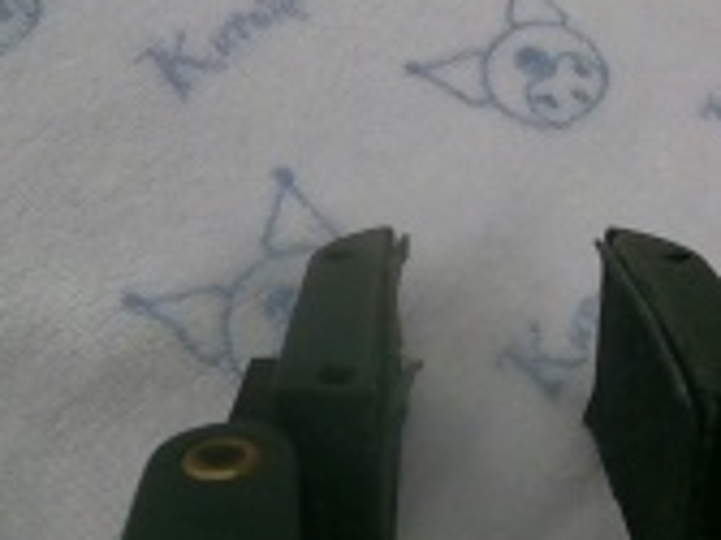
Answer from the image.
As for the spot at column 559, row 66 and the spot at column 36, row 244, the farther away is the spot at column 559, row 66.
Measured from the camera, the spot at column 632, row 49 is 16.8 centimetres away.
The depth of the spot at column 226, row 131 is 13.3 centimetres.
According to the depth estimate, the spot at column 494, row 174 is 14.6 centimetres from the camera.
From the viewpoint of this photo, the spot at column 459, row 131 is 14.9 centimetres away.
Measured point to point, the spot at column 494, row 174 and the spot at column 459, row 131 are 0.9 centimetres apart.
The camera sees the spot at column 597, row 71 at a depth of 16.3 centimetres.
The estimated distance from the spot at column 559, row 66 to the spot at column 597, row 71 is 0.7 centimetres.
